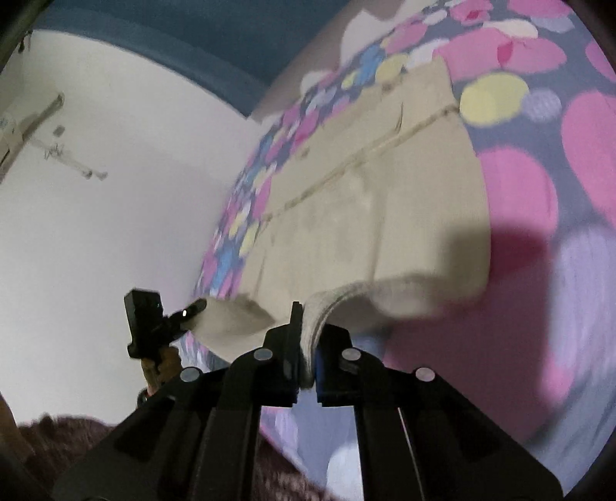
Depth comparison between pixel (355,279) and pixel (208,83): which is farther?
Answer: Pixel (208,83)
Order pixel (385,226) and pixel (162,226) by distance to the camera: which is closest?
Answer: Pixel (385,226)
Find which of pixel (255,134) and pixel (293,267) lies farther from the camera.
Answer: Pixel (255,134)
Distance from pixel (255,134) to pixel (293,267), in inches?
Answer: 37.4in
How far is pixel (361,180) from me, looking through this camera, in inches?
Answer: 11.6in
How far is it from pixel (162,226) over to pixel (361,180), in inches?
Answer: 48.4in
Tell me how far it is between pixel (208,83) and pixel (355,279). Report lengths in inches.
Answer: 39.0in
